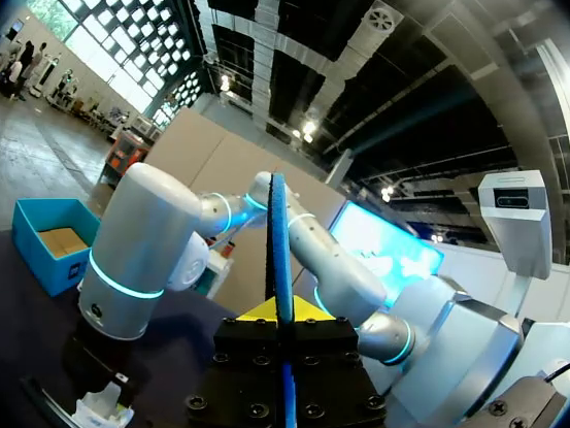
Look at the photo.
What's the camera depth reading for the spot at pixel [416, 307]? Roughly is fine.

0.5 m

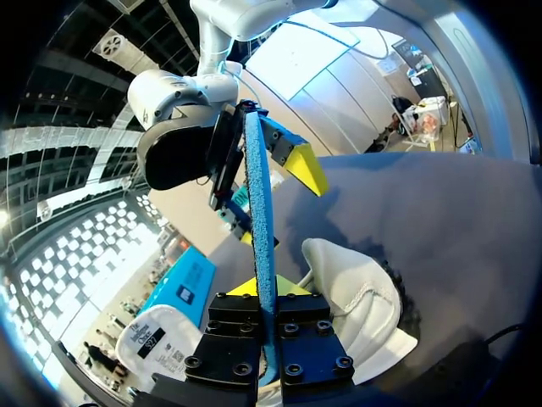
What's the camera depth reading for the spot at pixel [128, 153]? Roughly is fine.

4.3 m

